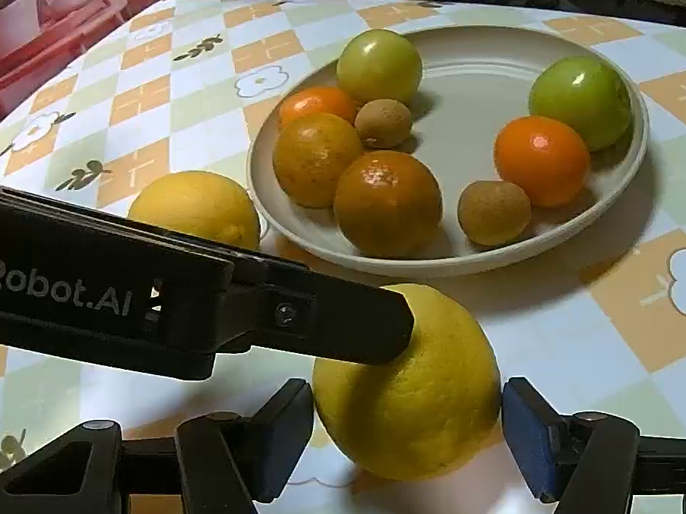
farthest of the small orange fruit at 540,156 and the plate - the plate
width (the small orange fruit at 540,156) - 0.042 meters
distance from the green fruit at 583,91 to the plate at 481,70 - 0.102 meters
